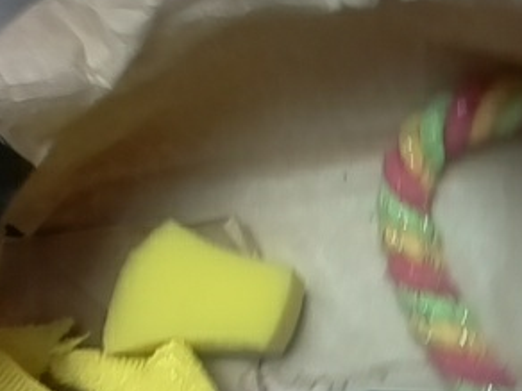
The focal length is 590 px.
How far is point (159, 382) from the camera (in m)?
0.18
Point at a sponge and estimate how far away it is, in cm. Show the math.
Location: (217, 300)
Endpoints: (203, 350), (204, 239)
Span in pixels = √((204 − 203)² + (350 − 239)²) = 111 px
True span ≈ 3.4 cm
Distance = focal length × true span ÷ span in pixels = 590 × 3.4 ÷ 111 = 18.1 cm
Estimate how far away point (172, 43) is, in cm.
13.6
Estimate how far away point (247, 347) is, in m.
0.18
